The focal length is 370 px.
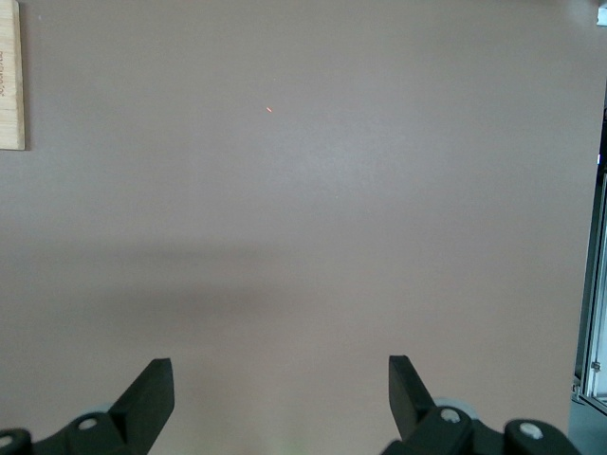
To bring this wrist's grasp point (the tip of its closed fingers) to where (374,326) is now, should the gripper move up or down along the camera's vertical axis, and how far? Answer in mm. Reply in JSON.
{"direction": "down", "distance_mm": 125}

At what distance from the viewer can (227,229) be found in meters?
0.657

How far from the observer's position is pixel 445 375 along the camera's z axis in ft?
2.347

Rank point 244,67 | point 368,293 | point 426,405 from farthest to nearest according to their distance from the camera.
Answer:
point 368,293, point 244,67, point 426,405

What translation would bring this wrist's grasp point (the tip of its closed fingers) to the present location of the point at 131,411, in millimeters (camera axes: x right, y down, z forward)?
(-44, -2, -49)

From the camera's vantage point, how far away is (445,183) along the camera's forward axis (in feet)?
2.221

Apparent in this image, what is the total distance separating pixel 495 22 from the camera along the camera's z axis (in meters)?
0.654

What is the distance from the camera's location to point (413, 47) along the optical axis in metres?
0.648

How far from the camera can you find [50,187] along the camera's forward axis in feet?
2.060

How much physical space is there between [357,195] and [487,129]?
0.272 metres

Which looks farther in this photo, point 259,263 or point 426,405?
point 259,263

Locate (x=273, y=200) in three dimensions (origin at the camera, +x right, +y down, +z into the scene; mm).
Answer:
(-58, -51, 658)

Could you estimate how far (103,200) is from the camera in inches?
25.06

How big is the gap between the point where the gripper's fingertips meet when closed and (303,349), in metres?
0.552

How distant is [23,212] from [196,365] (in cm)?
40.5

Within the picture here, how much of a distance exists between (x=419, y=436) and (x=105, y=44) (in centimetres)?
73.1

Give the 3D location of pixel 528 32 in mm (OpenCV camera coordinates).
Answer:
(404, -357, 660)

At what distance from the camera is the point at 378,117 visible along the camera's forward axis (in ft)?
2.153

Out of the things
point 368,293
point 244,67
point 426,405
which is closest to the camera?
point 426,405

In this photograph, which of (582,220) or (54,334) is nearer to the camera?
(54,334)

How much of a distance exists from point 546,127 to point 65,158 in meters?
0.867

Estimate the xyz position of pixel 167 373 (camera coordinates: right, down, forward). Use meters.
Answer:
(-0.058, 0.061, 0.154)

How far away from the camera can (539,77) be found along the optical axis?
66.9 cm

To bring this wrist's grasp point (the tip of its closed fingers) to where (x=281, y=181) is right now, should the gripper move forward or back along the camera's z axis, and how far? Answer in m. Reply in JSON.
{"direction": "forward", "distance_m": 0.492}

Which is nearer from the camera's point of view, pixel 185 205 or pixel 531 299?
pixel 185 205

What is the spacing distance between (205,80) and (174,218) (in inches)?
9.68

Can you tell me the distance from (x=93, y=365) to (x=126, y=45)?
1.863ft
